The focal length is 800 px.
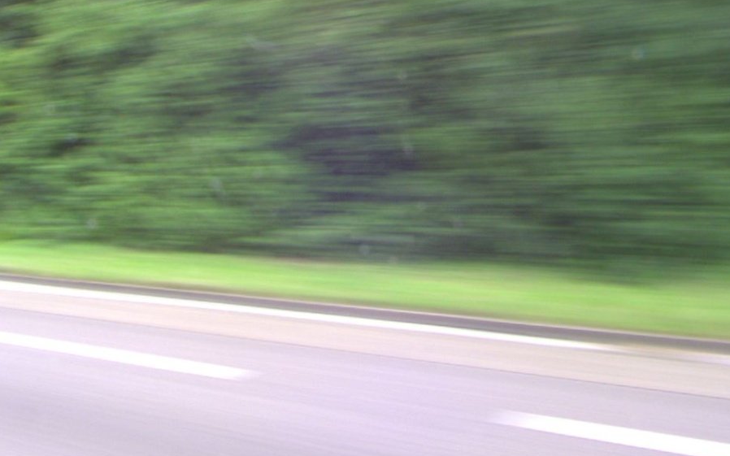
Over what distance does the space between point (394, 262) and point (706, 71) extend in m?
4.69

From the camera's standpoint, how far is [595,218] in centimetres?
1002

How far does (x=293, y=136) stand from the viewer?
1256cm

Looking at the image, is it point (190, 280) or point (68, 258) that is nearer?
point (190, 280)

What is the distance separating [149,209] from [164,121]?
1643 mm

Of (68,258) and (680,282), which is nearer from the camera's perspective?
(680,282)

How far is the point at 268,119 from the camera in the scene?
42.9 ft

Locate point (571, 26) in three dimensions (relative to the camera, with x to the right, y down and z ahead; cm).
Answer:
(297, -280, 1148)

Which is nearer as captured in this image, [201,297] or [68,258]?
[201,297]

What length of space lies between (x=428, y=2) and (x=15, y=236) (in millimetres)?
9351

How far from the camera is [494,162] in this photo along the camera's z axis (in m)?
10.9

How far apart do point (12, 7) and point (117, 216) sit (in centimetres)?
1018

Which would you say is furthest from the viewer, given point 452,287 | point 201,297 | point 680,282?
point 201,297

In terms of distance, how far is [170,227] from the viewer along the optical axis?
44.5 ft

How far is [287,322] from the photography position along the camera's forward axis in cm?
857

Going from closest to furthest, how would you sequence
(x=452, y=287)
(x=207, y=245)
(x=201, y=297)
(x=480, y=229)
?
(x=452, y=287) → (x=201, y=297) → (x=480, y=229) → (x=207, y=245)

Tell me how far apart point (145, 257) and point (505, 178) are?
5.91m

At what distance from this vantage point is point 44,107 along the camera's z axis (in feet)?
50.0

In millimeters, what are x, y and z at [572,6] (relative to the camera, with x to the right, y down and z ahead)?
(2819, -2901, 10811)

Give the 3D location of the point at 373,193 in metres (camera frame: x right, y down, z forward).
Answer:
(0.12, -0.51, 12.06)

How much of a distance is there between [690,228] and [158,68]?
9.64m

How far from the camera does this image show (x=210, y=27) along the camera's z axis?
45.6ft

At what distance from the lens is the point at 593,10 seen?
1076 centimetres
